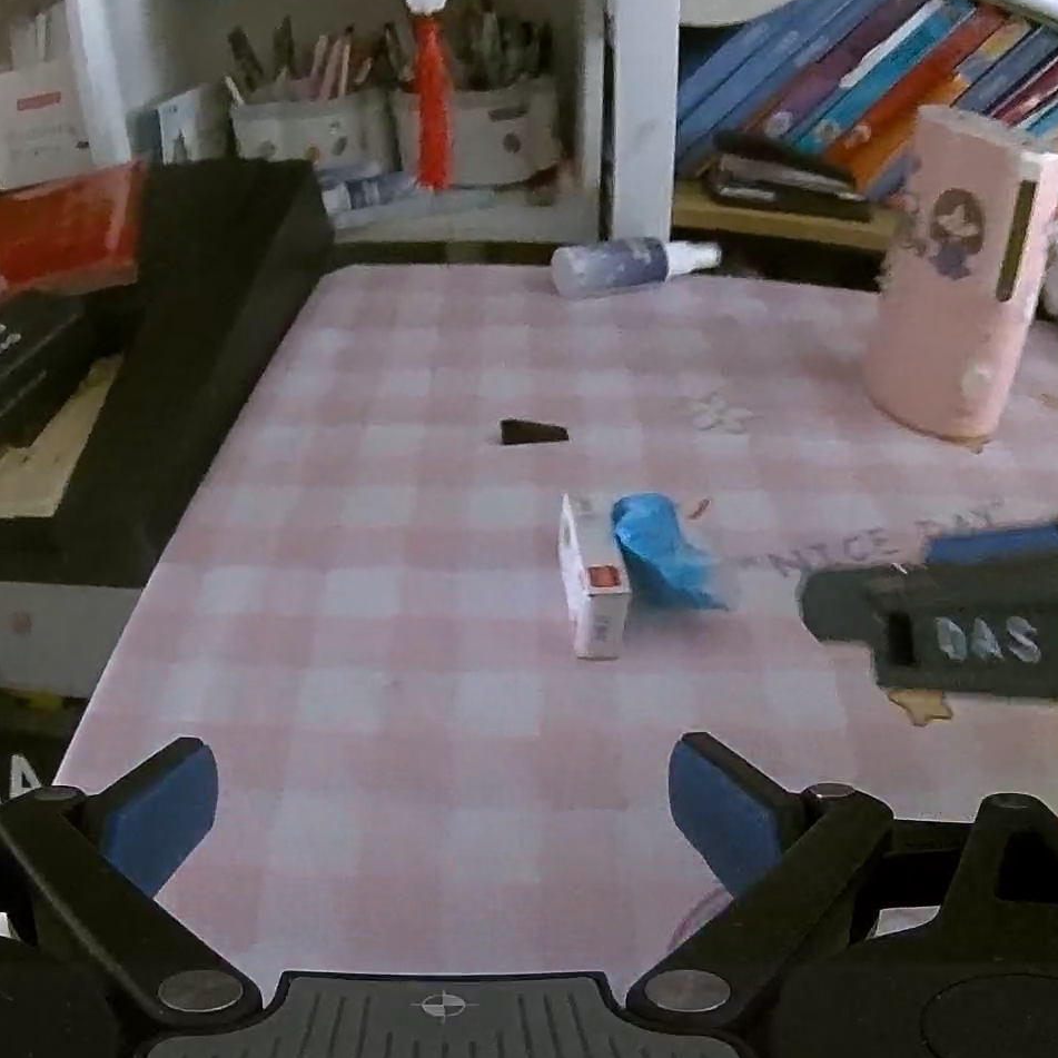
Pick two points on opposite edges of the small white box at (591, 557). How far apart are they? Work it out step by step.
Physical span ≈ 6.2 cm
Opposite edges: (581, 494), (609, 658)
Span in pixels = sqrt((609 - 581)^2 + (658 - 494)^2) = 166 px
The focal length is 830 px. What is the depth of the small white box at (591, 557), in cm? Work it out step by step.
Depth = focal length * physical span / span in pixels = 830 * 6.2 / 166 = 31.0 cm
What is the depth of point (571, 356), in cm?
45.4
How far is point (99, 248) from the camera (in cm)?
47.4
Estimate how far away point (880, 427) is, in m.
0.398
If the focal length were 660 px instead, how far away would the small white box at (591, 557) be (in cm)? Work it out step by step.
Depth = focal length * physical span / span in pixels = 660 * 6.2 / 166 = 24.7 cm
